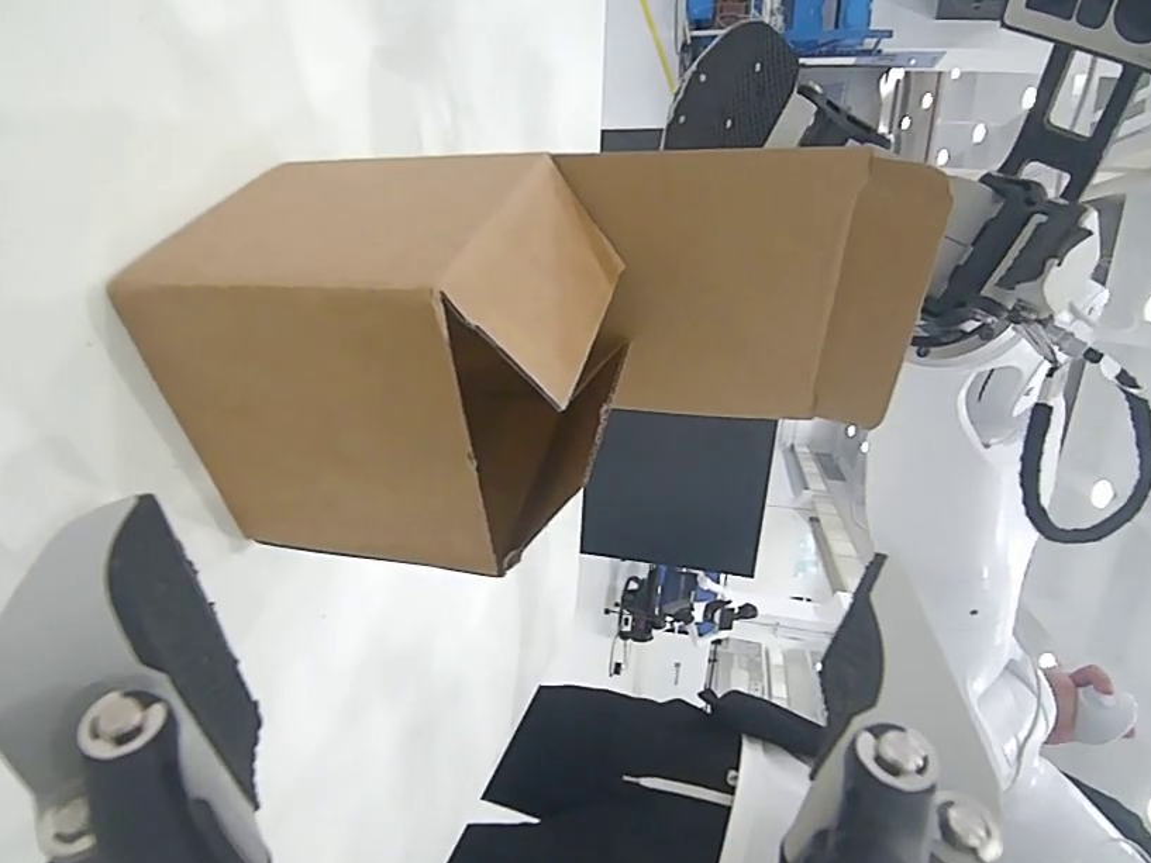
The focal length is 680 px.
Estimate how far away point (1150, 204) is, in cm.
561.4
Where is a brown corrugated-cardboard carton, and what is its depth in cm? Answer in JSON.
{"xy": [393, 361], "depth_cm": 13.6}
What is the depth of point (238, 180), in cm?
18.0
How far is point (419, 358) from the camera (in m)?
0.13
